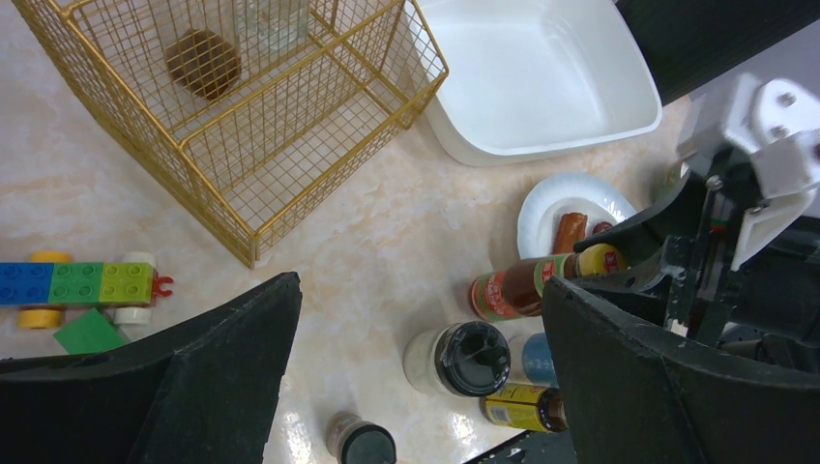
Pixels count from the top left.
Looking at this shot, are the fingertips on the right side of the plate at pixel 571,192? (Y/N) N
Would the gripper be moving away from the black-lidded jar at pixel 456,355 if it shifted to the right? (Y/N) N
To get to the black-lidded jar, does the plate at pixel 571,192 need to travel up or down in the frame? down
